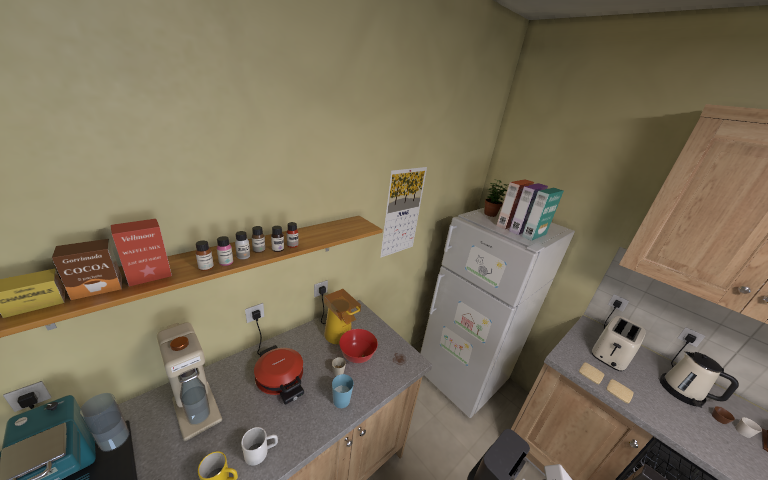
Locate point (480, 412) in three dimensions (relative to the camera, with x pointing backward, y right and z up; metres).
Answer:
(-2.299, 0.744, -1.330)

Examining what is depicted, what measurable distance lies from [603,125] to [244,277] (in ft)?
6.948

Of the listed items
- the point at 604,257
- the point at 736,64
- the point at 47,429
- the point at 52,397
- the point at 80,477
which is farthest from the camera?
the point at 604,257

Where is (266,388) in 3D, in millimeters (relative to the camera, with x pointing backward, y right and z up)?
(-1263, -498, -629)

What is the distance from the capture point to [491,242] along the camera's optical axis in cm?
174.2

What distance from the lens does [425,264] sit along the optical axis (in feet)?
7.554

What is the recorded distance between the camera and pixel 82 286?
839 millimetres

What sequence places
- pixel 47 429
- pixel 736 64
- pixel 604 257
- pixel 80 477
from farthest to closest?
pixel 604 257 > pixel 736 64 > pixel 80 477 > pixel 47 429

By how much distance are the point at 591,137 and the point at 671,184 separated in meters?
0.586

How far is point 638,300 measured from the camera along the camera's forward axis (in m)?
1.799

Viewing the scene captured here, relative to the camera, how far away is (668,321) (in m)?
1.715

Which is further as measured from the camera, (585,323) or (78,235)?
(585,323)

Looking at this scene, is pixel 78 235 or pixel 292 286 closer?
pixel 78 235

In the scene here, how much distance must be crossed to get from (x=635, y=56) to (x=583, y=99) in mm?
280

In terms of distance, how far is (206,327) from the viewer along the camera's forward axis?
1300 mm

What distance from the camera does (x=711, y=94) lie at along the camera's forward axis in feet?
4.635

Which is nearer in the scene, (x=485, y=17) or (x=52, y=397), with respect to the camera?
(x=52, y=397)

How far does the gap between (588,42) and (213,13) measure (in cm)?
192.4

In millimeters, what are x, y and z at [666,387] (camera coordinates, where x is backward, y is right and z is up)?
(-1541, 1460, -762)

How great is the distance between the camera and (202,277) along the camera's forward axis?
3.267ft

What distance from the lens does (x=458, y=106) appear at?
1.797 meters

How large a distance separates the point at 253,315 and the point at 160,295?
39.0 centimetres

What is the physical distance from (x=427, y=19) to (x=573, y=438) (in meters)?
2.340
